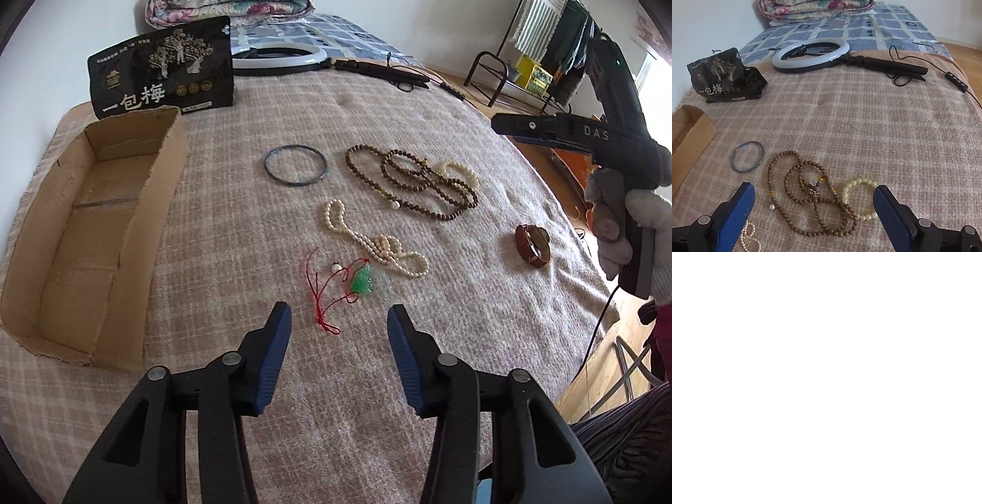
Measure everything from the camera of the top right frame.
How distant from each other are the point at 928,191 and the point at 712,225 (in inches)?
9.82

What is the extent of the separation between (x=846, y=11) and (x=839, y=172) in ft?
3.34

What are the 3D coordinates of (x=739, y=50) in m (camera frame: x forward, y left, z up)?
(0.867, 0.493, 0.445)

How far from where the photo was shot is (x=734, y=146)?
0.32 metres

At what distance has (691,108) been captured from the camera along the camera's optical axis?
0.37m

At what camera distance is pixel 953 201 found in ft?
0.61

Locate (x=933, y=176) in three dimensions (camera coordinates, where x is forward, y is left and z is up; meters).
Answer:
(0.219, -0.158, -0.071)

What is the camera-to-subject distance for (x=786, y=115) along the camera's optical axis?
1.176ft

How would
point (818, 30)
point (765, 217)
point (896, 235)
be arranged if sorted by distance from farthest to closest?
point (818, 30) → point (765, 217) → point (896, 235)

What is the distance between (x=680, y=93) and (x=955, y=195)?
88.6cm

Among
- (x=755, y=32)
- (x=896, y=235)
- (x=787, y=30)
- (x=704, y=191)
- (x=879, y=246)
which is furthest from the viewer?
(x=755, y=32)

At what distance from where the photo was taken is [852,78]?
413 millimetres

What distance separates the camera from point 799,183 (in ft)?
0.81

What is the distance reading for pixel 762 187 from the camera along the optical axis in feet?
0.83

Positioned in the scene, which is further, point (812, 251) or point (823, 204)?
point (823, 204)

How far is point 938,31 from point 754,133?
170.4 cm

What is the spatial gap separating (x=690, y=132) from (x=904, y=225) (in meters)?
0.38

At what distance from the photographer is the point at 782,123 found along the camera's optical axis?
34.5 centimetres

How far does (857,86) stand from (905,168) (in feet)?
0.71

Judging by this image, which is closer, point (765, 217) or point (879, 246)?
point (879, 246)

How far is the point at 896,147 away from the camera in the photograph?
266mm

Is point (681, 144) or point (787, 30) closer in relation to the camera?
point (681, 144)

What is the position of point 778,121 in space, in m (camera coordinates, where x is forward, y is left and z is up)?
(0.351, 0.097, 0.010)
